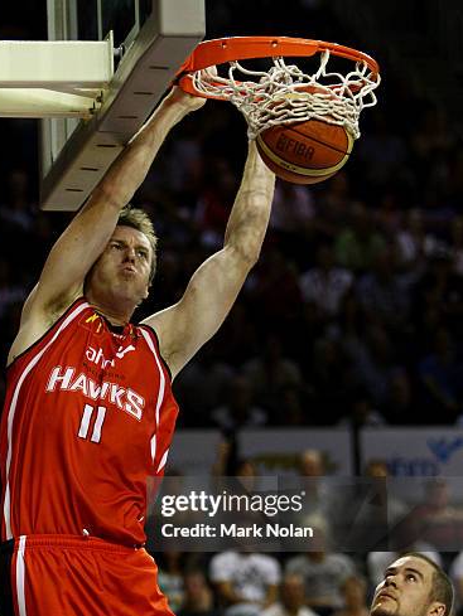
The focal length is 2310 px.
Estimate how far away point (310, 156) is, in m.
7.18
